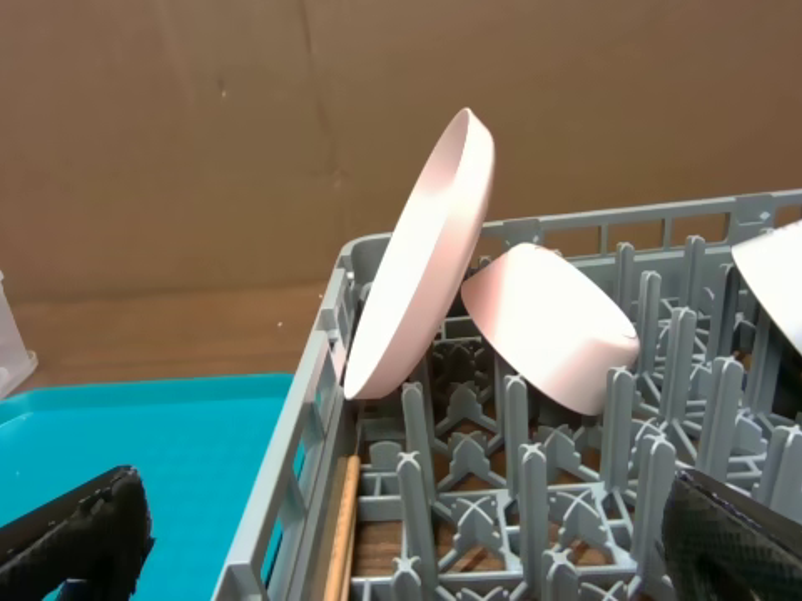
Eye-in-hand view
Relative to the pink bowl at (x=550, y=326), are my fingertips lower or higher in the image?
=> Lower.
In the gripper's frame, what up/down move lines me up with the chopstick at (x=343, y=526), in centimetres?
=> 15.3 centimetres down.
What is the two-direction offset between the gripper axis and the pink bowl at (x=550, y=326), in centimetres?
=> 8.0 centimetres to the right, then 6.8 centimetres down.
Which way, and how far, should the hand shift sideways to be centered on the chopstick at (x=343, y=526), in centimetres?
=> 3.2 centimetres to the left.
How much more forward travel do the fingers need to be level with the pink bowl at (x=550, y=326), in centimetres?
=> 19.6 centimetres.
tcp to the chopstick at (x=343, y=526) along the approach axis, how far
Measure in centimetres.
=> 13.4 centimetres.
